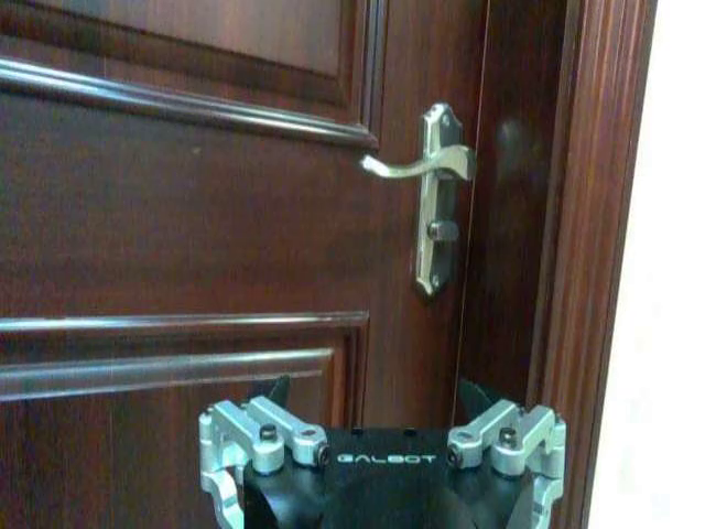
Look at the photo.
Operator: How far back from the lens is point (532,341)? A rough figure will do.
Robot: 0.32 meters.
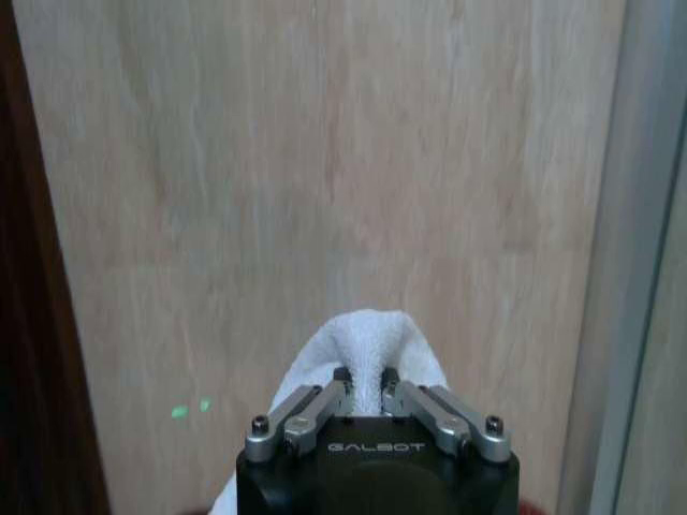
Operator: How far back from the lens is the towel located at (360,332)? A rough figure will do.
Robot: 0.21 meters.
